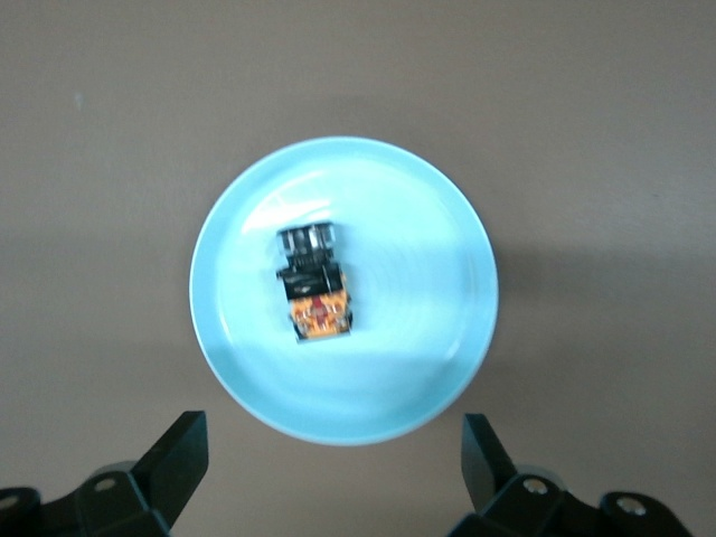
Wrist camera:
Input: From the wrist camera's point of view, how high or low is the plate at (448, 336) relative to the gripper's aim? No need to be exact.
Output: I'd say 13 millimetres up.
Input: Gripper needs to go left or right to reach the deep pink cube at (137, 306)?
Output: This image doesn't seem to have a deep pink cube in it.
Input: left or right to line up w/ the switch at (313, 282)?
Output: I'm going with left.
